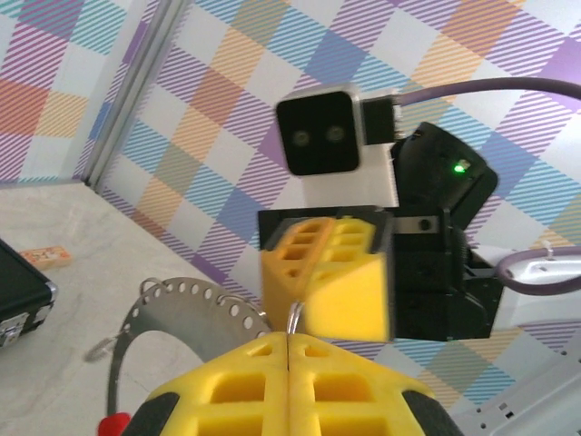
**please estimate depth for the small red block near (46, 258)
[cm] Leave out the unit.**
48.3

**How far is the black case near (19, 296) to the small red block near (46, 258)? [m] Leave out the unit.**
0.153

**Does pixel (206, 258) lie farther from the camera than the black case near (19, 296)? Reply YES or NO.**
YES

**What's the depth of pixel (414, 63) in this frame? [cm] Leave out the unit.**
63.4

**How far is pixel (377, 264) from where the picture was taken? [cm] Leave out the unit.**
12.6

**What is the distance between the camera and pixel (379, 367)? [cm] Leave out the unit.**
7.2

